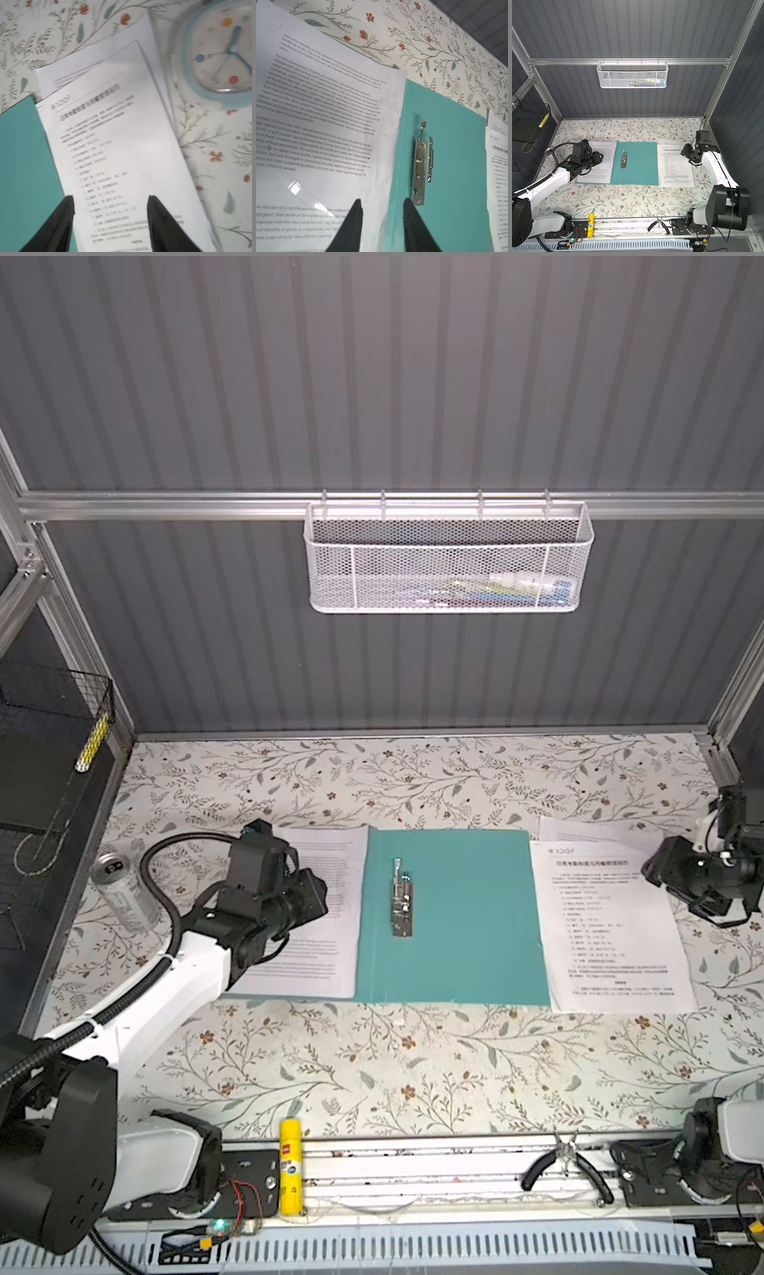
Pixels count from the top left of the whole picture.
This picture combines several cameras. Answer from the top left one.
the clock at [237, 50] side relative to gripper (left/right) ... Right.
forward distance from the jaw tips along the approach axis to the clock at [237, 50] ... 8.5 cm.
